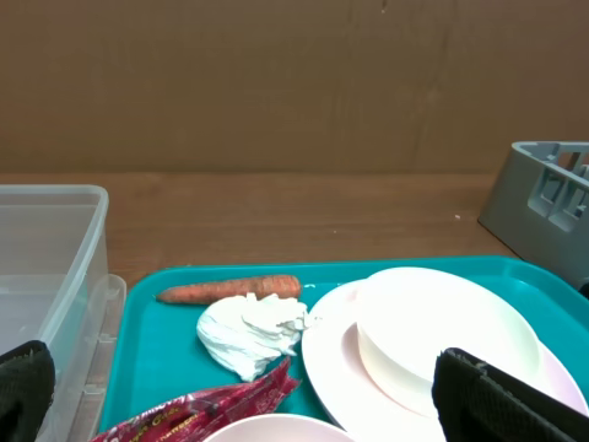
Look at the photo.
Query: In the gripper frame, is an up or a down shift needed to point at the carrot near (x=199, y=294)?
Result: down
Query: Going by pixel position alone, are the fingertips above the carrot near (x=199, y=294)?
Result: no
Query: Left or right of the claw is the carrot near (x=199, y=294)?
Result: left
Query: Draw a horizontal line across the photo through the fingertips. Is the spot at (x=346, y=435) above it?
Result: no
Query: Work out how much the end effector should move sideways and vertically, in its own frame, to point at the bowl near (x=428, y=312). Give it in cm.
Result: 13.3 centimeters right and 11.2 centimeters down
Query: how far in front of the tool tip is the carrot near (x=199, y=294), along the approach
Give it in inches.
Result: 8.5 inches
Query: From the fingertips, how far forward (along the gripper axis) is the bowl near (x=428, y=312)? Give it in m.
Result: 0.159 meters
